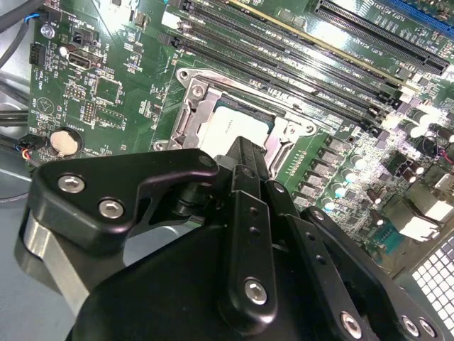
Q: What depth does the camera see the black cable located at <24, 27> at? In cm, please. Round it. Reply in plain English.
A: Depth: 15 centimeters.
